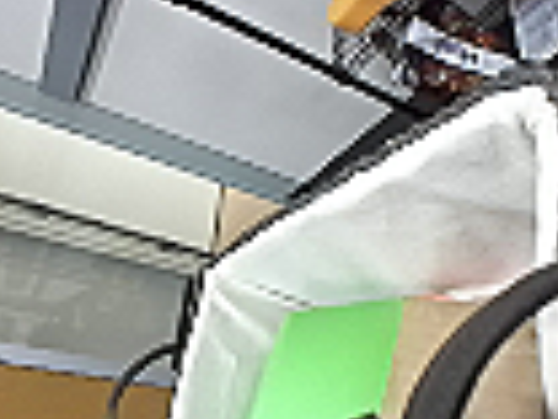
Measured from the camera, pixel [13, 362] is 1.32 m away.
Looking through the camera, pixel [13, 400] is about 1.29 m away.
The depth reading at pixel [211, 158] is 2.03 m.
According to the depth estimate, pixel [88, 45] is 1.52 m from the camera.
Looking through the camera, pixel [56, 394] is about 1.33 m away.
